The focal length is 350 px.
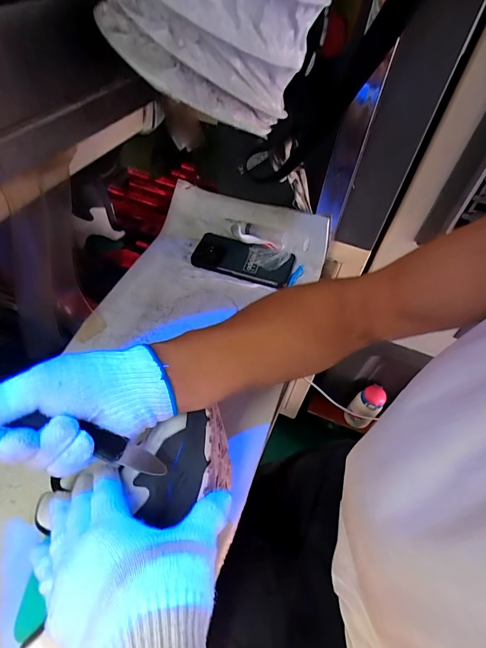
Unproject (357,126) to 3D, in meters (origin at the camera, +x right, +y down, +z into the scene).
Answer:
(0.150, -0.257, 0.486)

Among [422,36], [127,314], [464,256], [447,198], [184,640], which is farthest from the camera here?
[447,198]

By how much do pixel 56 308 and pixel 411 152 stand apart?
20.50 inches

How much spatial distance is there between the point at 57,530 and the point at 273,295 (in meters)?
0.286

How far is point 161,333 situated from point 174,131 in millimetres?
305

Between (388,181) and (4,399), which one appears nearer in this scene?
(4,399)

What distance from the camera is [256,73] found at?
0.352 metres

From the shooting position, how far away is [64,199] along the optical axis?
0.569 m

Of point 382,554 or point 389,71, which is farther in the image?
point 389,71

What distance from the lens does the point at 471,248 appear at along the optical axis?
0.292 m

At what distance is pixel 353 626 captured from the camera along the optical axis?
36.6 cm

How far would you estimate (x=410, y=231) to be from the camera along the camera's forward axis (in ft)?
2.166

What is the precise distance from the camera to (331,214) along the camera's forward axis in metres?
0.573

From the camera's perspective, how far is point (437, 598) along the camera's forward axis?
233mm

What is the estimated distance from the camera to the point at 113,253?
67.0cm

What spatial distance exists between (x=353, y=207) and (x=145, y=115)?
327 millimetres

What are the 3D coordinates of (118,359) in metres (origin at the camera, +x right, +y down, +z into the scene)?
(-0.102, 0.030, 0.288)

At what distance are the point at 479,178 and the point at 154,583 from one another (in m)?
0.657

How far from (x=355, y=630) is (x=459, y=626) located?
203 mm

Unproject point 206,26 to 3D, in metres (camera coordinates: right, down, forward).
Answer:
(-0.030, -0.243, 0.312)

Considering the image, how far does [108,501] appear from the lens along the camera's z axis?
263mm

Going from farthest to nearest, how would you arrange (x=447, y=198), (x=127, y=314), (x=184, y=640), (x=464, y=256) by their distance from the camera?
1. (x=447, y=198)
2. (x=127, y=314)
3. (x=464, y=256)
4. (x=184, y=640)

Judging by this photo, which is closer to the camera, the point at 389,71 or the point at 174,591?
the point at 174,591
